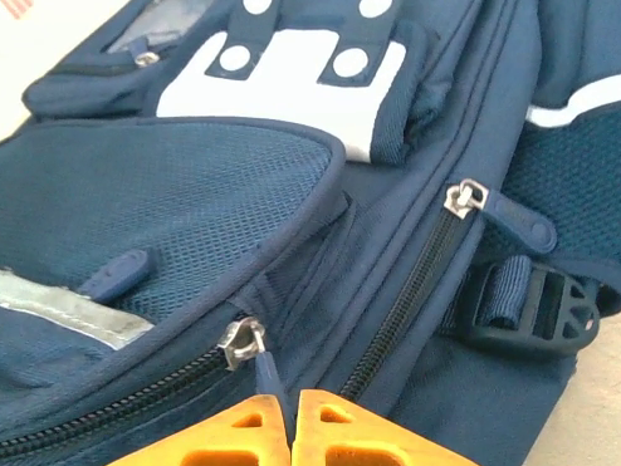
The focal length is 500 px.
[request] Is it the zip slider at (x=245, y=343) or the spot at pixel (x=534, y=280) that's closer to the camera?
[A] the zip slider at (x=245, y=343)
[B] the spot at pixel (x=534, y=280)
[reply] [A]
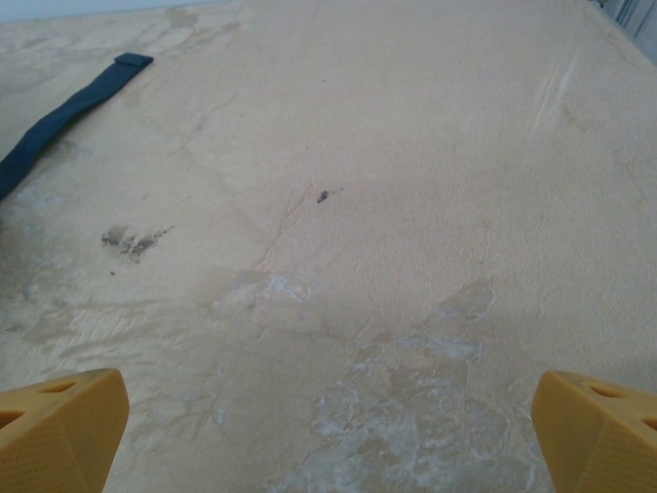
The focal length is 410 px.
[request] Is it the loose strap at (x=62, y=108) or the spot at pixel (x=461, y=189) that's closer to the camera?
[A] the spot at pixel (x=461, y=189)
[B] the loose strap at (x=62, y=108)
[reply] [A]
